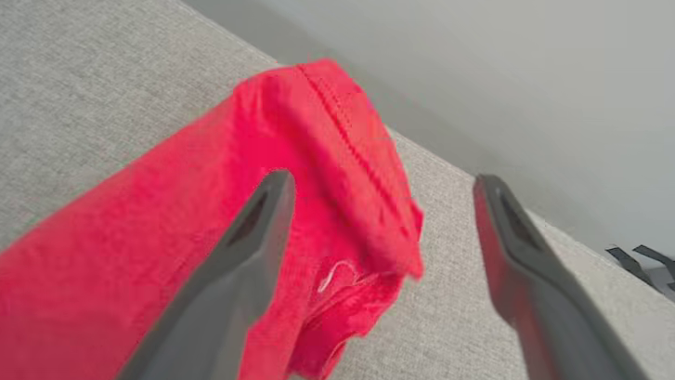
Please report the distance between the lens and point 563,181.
The depth is 47.5 cm.
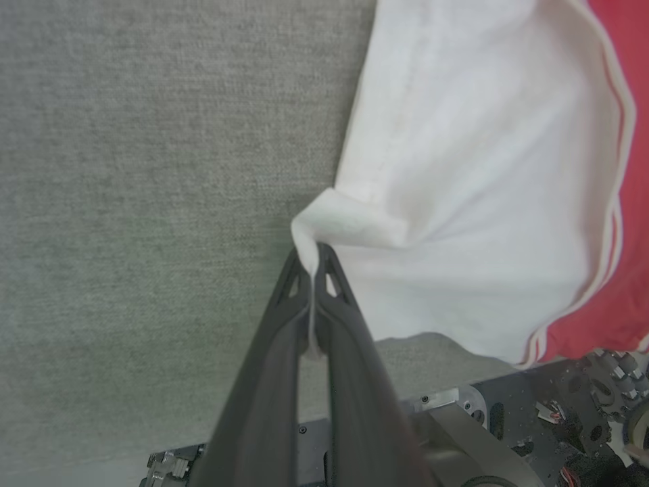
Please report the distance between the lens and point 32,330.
The depth is 9.6 cm.
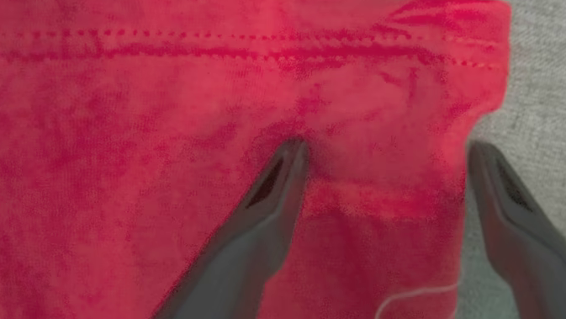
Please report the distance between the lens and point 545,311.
The depth is 6.2 cm.
